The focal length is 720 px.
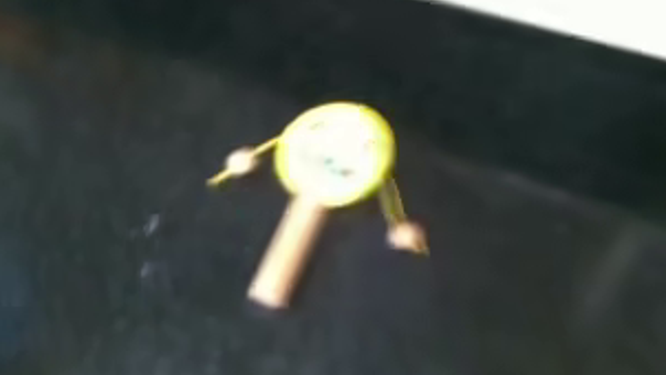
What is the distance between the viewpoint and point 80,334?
0.342 metres

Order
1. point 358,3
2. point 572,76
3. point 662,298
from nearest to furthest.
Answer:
point 662,298 < point 572,76 < point 358,3

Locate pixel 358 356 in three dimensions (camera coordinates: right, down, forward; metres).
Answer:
(0.011, 0.075, 0.317)

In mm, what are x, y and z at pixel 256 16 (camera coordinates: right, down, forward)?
(-41, -88, 387)

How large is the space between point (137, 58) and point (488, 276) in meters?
0.217

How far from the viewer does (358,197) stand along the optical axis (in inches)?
13.50

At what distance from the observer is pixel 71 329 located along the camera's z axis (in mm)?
343

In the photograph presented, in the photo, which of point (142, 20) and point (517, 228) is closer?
point (517, 228)

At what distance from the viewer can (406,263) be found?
0.328 metres

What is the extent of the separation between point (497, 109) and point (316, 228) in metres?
0.101

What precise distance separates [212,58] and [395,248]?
0.466 feet

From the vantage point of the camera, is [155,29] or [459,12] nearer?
[459,12]

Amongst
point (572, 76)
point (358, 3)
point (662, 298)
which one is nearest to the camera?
point (662, 298)

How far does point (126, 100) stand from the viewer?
0.385 metres

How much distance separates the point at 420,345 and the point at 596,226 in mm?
92

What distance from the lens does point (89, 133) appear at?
381 millimetres

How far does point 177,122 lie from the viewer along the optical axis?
14.77 inches

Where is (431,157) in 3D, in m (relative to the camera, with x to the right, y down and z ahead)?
(0.045, -0.013, 0.345)

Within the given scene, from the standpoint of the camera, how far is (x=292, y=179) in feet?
1.154

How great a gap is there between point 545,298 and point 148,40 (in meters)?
0.243

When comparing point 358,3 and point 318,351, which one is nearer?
point 318,351

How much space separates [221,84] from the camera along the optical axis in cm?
37.7

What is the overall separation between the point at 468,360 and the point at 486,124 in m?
0.110
